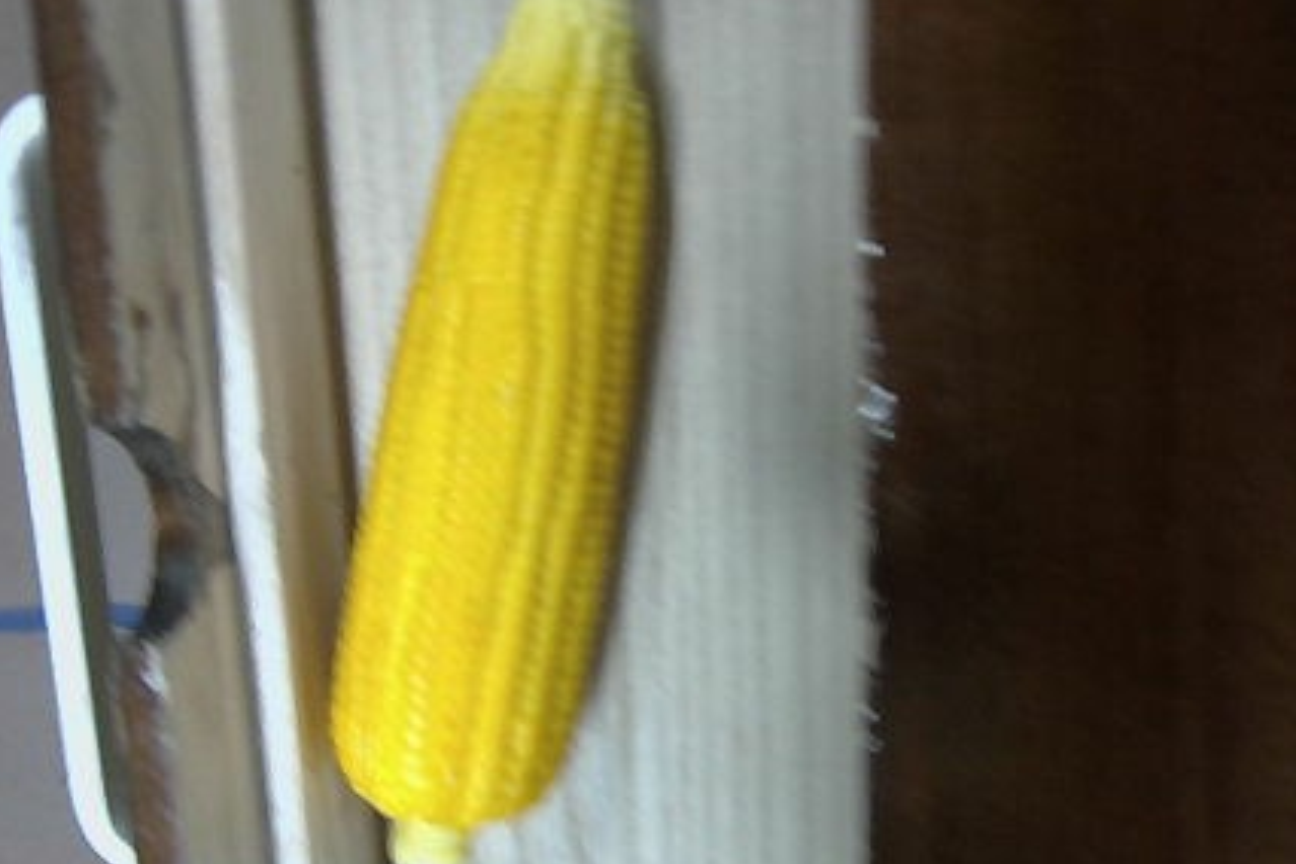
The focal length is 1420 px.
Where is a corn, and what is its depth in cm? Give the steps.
Pixel: (494, 406)
Endpoints: (391, 376), (639, 423)
Size in pixels = √((639 - 391)² + (423 - 376)²) = 252 px
True size ≈ 4.8 cm
Depth = focal length × true size / size in pixels = 1420 × 4.8 / 252 = 27.0 cm
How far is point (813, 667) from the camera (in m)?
0.30
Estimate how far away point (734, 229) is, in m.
0.28
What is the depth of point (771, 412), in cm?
28.9
